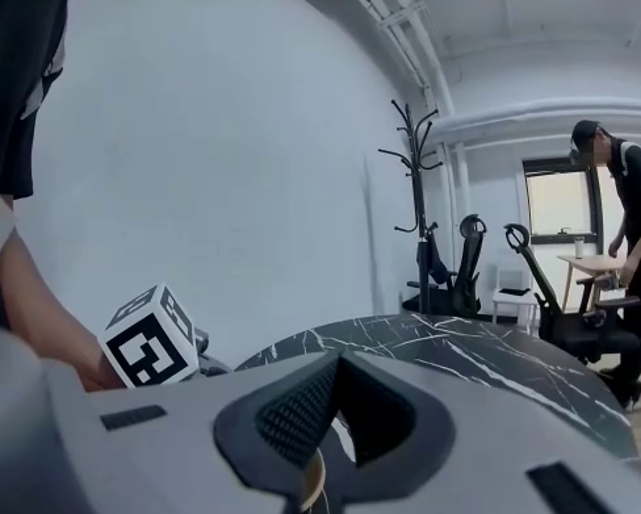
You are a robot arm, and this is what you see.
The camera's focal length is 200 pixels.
**Question:** Which object lies further away from the lens, the spot at column 382, row 95 or the spot at column 344, row 122?
**Answer:** spot at column 382, row 95

**Question:** If you stretched a string from the spot at column 419, row 129 straight to the spot at column 480, row 238, how long would it be in centimeters?
**Answer:** 122.1

**Question:** Please tell me the depth of the spot at column 419, row 129 as seen from the camera. Use centimeters.
**Answer:** 161.1

